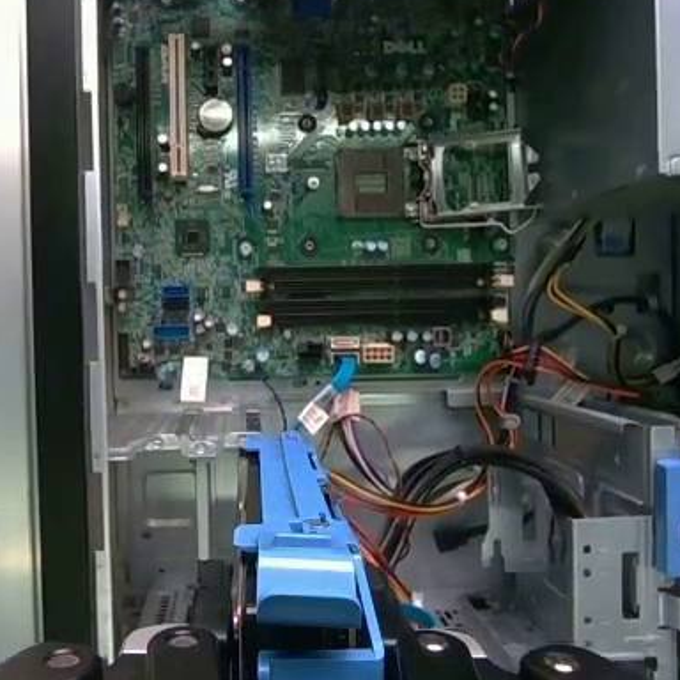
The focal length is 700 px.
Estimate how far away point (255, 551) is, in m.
0.144
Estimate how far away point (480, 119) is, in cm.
42.9
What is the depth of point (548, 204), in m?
0.398
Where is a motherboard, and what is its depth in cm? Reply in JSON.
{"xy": [319, 170], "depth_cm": 43.0}
